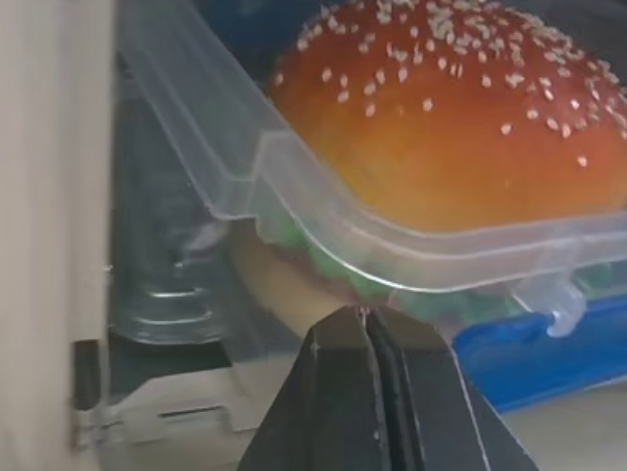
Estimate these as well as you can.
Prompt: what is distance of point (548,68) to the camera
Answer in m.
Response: Roughly 0.159 metres from the viewpoint.

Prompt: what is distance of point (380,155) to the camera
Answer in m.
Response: Roughly 0.139 metres from the viewpoint.

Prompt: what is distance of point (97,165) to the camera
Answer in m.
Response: Roughly 0.106 metres from the viewpoint.

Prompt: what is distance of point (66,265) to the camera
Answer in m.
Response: Roughly 0.115 metres from the viewpoint.

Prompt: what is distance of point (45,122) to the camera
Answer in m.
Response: Roughly 0.101 metres from the viewpoint.

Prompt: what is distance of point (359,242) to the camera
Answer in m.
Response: Roughly 0.099 metres from the viewpoint.

